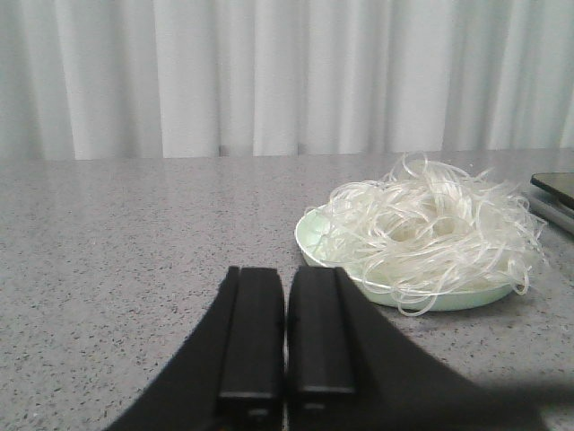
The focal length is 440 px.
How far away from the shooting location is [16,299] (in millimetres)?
317

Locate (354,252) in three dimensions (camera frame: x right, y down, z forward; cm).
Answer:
(5.1, 4.4, 33.7)

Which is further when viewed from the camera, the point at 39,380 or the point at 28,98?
the point at 28,98

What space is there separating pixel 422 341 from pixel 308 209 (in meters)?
0.23

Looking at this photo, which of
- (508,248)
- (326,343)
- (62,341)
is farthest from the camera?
(508,248)

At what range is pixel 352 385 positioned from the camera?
75mm

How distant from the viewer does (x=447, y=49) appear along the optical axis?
0.72m

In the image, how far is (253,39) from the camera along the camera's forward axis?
69.1cm

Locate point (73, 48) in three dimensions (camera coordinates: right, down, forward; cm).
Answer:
(-31.8, -22.0, 66.0)

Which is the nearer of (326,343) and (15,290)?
(326,343)

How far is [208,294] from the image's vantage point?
323mm

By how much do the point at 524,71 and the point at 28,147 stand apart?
2.720 feet

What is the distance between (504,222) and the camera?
1.017 ft

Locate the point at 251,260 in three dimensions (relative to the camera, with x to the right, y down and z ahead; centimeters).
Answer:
(-3.0, 5.5, 37.0)

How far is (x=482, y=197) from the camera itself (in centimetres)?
32.1

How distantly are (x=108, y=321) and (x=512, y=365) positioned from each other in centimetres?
24.8

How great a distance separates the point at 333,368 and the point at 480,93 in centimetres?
79.8

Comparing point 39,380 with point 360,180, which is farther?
point 360,180

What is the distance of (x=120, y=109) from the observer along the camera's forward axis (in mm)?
709

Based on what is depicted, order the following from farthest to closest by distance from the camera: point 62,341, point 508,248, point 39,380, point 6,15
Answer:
point 6,15 → point 508,248 → point 62,341 → point 39,380

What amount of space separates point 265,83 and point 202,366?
66.1 cm

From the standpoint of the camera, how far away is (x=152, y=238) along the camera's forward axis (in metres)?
0.42

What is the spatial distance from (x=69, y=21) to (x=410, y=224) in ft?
1.93
